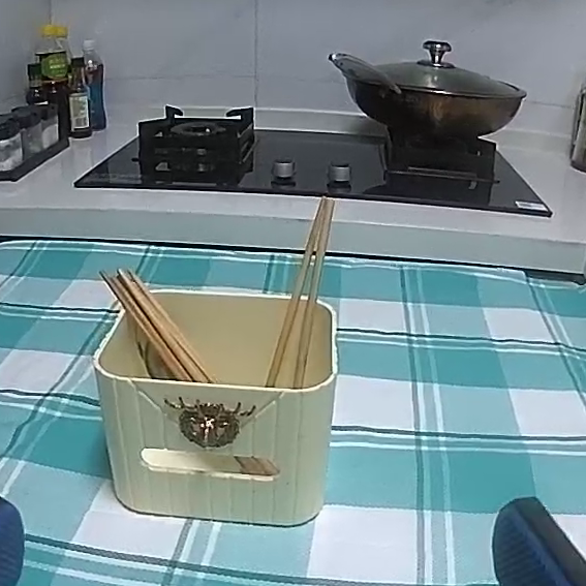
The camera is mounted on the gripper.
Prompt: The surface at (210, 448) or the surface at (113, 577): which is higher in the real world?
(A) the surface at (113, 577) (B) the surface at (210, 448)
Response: (B) the surface at (210, 448)

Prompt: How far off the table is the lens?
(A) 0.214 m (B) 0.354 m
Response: (B) 0.354 m

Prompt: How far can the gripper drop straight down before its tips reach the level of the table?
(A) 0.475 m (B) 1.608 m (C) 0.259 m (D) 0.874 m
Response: (C) 0.259 m

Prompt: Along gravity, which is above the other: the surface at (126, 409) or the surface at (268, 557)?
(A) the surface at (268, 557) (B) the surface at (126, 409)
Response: (B) the surface at (126, 409)

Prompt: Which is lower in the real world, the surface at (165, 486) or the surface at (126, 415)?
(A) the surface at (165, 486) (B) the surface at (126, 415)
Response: (A) the surface at (165, 486)

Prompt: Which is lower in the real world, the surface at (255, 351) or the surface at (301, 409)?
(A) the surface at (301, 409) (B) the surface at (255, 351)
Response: (B) the surface at (255, 351)

